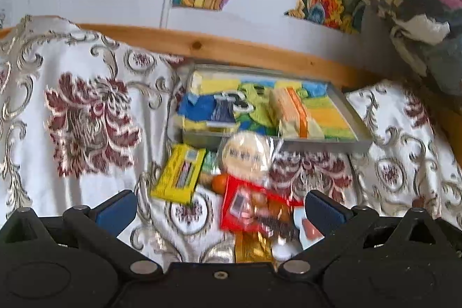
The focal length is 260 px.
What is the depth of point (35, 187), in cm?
24.8
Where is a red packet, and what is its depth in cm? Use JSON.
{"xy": [252, 208], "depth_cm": 31.6}
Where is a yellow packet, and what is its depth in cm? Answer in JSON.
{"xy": [180, 173], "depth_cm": 35.7}
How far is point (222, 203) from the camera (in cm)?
31.6
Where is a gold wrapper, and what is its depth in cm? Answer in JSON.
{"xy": [252, 248], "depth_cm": 29.0}
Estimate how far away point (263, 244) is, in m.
0.300
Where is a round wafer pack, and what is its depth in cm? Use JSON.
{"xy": [246, 152], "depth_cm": 37.0}
